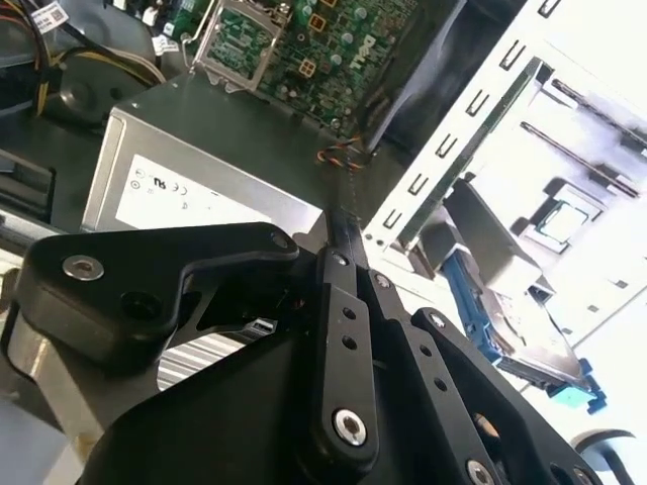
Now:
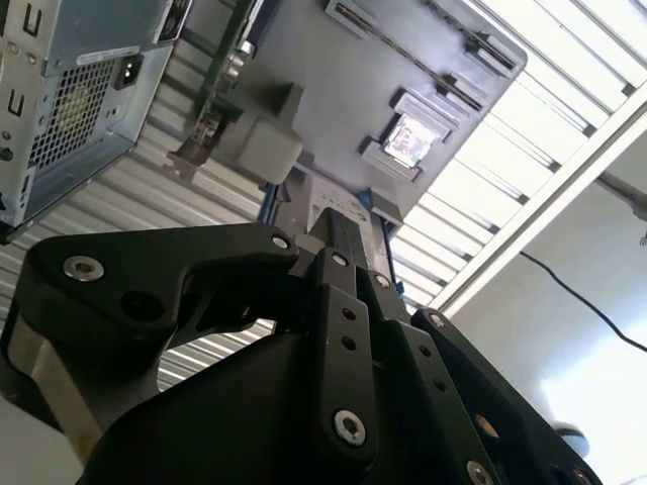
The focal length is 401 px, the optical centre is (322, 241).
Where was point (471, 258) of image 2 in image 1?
[600, 310]
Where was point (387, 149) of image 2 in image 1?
[543, 229]
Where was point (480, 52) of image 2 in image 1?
[643, 151]
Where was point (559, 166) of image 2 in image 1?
out of view
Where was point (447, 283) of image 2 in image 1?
[574, 332]
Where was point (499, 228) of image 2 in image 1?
[626, 284]
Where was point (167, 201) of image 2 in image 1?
hidden
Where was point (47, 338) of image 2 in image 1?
on the gripper
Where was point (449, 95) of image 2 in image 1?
[610, 187]
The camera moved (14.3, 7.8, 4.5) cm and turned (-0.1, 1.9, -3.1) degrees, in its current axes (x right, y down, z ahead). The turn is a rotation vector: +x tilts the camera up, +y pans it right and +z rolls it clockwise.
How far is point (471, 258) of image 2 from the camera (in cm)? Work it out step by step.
In image 1: (600, 310)
Lens distortion: small
Corrected for the turn = (600, 310) rotated by (0.1, -1.9, 3.1) degrees = (577, 322)
Shift in x = 577 − 471 = 106 px
Pixels from centre = 577 − 322 = 255 px
Depth = (focal length × move right − pixels from centre × move ahead) / shift = (401 × 14.3 − 255 × 4.5) / 106 = (5734.3 − 1147.5) / 106 = 4586.8 / 106 = 43.3 cm
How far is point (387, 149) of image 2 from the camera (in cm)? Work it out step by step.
In image 1: (543, 229)
Lens distortion: small
Corrected for the turn = (543, 229) rotated by (0.1, -1.9, 3.1) degrees = (526, 240)
Shift in x = 526 − 387 = 139 px
Pixels from centre = 526 − 322 = 204 px
Depth = (focal length × move right − pixels from centre × move ahead) / shift = (401 × 14.3 − 204 × 4.5) / 139 = (5734.3 − 918) / 139 = 4816.3 / 139 = 34.6 cm
